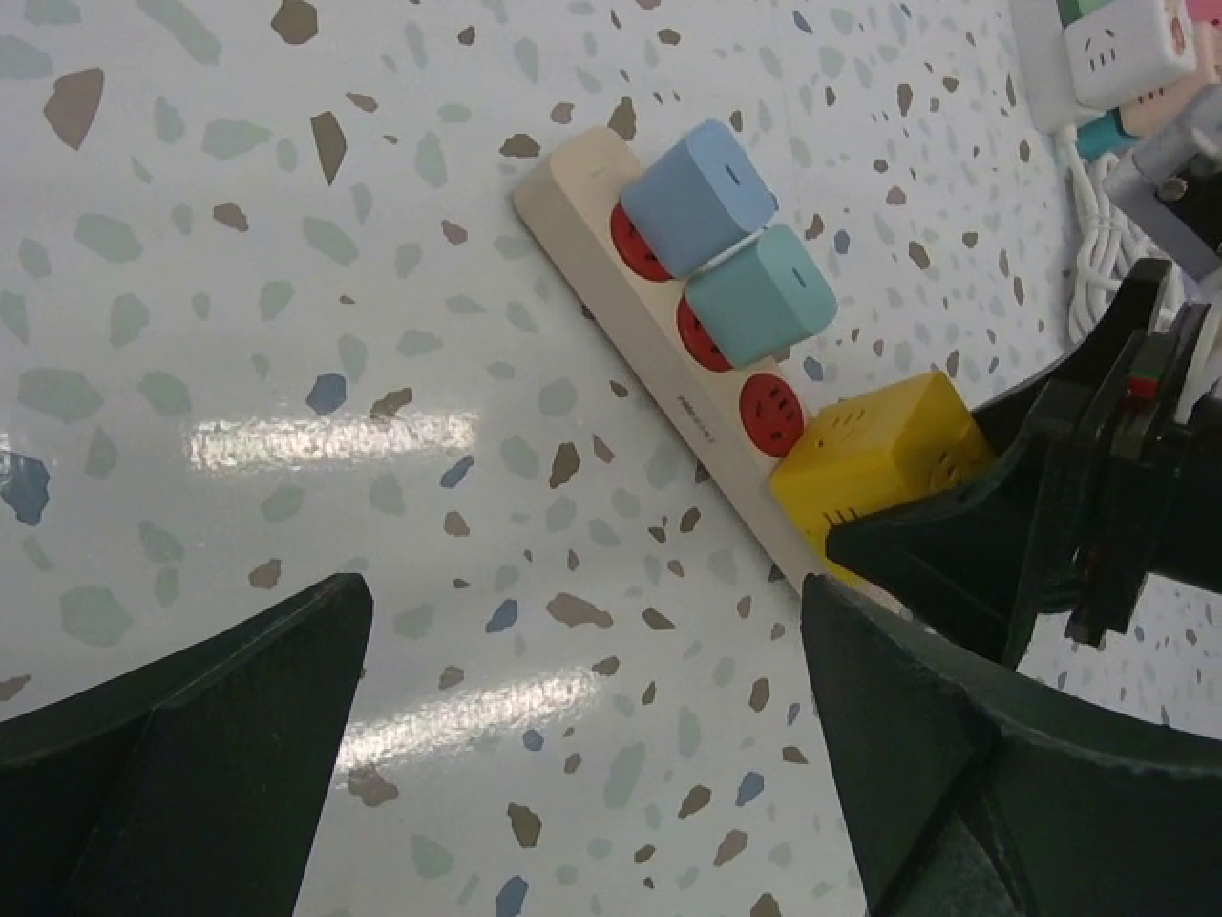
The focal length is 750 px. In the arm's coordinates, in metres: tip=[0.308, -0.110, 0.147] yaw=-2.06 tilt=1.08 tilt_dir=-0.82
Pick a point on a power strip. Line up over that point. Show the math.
Power strip: pixel (566, 201)
Where the gripper would land: (395, 582)
Gap right in the picture ≈ 0.049 m
Gap up in the picture ≈ 0.143 m
Picture right, in the arm's axes = (cos(yaw), sin(yaw)) = (cos(-2.06), sin(-2.06)) = (-0.470, -0.883)
Picture up, in the arm's axes = (-sin(yaw), cos(yaw)) = (0.883, -0.470)
Move = gap right * picture right + gap up * picture up = 0.049 * (-0.470, -0.883) + 0.143 * (0.883, -0.470) = (0.103, -0.110) m
New position = tip + move = (0.308, -0.110) + (0.103, -0.110) = (0.411, -0.220) m
Distance to move = sqrt(0.103^2 + (-0.110)^2) = 0.151 m
Lined up before moving (within 0.02 m)? 0.151 >= 0.02, so no
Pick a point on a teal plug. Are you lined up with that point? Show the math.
Teal plug: pixel (766, 300)
Where the gripper would land: (395, 582)
Gap right in the picture ≈ 0.111 m
Gap up in the picture ≈ 0.104 m
Picture right, in the arm's axes = (cos(yaw), sin(yaw)) = (cos(-2.06), sin(-2.06)) = (-0.470, -0.883)
Picture up, in the arm's axes = (-sin(yaw), cos(yaw)) = (0.883, -0.470)
Move = gap right * picture right + gap up * picture up = 0.111 * (-0.470, -0.883) + 0.104 * (0.883, -0.470) = (0.040, -0.147) m
New position = tip + move = (0.308, -0.110) + (0.040, -0.147) = (0.348, -0.257) m
Distance to move = sqrt(0.040^2 + (-0.147)^2) = 0.152 m
Lined up (within 0.02 m)? 0.152 >= 0.02, so no
